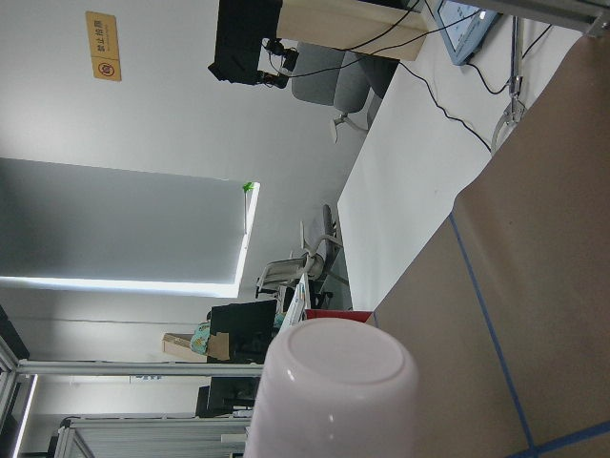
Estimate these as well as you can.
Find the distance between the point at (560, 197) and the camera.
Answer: Approximately 22.1 inches
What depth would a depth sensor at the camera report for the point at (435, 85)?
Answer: Approximately 43.9 inches
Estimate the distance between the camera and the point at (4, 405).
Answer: Approximately 45.6 inches
